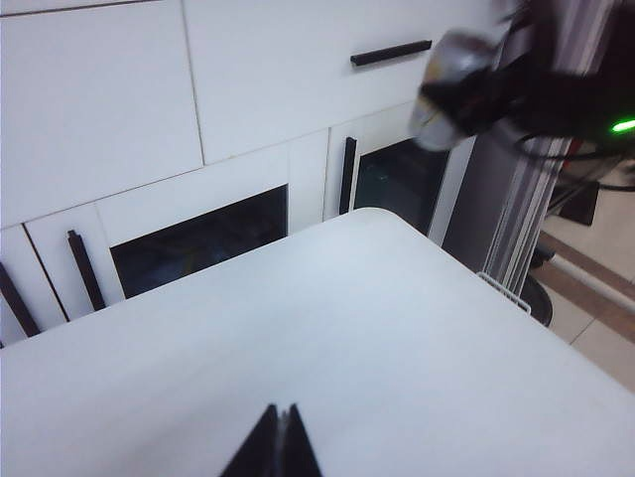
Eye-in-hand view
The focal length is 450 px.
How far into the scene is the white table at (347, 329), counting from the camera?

About 52.5 centimetres from the camera.

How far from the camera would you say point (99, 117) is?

44.6 centimetres or so.

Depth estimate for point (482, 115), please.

Around 41.5 centimetres.

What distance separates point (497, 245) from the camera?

Estimated at 107.0 centimetres.

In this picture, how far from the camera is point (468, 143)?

Its depth is about 93.1 centimetres.

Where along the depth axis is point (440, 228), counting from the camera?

Looks like 106.6 centimetres.

